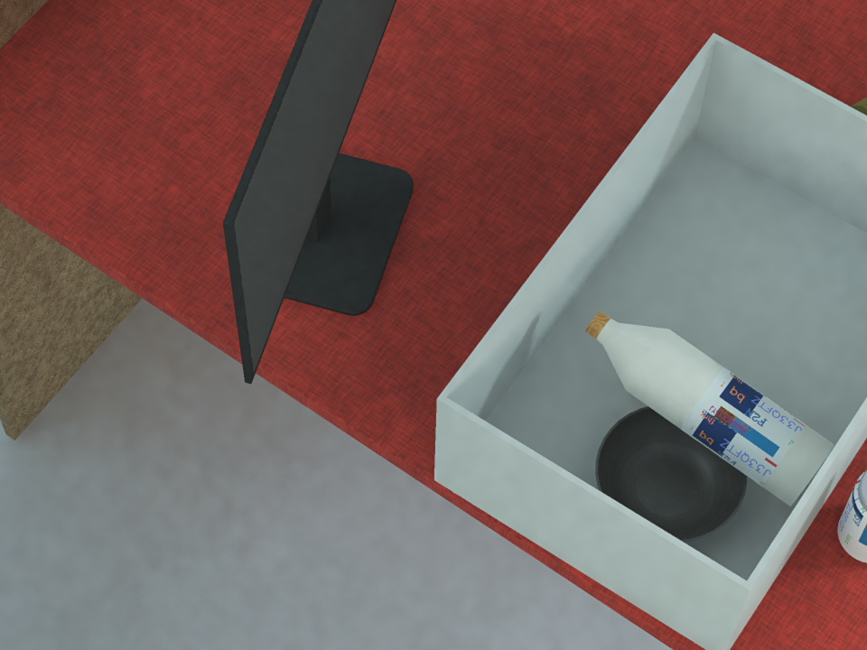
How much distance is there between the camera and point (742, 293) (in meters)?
2.771

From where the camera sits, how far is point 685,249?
280.0cm

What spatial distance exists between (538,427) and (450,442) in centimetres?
18.5

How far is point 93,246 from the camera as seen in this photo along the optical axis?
279.4 cm

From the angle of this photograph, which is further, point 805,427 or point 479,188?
point 479,188

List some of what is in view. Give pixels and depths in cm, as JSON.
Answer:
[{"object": "bowl", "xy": [667, 476], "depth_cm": 264.7}, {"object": "monitor", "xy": [302, 190], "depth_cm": 255.8}]

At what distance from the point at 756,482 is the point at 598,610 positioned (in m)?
1.010

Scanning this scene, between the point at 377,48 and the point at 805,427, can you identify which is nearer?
the point at 805,427

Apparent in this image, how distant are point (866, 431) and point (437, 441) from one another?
514 mm

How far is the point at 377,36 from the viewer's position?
2754 mm

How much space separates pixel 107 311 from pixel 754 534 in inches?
56.90

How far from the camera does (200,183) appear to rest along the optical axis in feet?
9.316

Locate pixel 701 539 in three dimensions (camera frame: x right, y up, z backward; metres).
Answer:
(0.315, -0.253, -2.614)

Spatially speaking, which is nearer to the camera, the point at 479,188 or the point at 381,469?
the point at 479,188

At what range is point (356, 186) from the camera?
282.9cm

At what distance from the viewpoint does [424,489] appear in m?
3.630

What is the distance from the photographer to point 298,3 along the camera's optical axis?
2.975m

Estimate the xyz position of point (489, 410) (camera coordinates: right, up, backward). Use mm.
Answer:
(68, -103, -2676)
